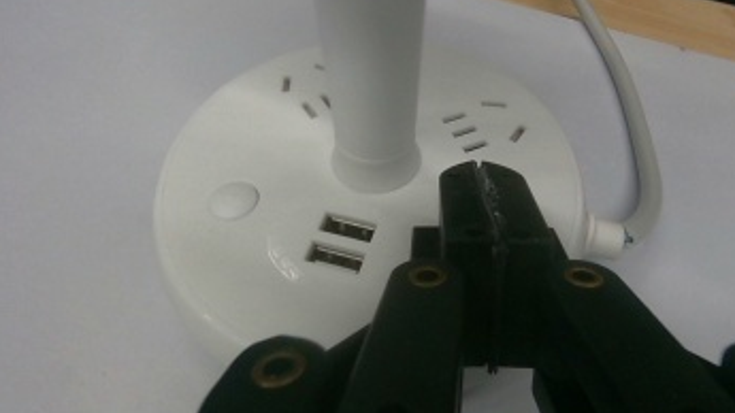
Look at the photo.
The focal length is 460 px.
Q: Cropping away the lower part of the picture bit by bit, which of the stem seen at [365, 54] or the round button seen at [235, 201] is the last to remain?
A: the stem
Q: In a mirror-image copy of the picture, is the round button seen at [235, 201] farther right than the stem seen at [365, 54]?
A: yes
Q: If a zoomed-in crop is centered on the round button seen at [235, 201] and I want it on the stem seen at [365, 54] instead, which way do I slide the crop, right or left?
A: right
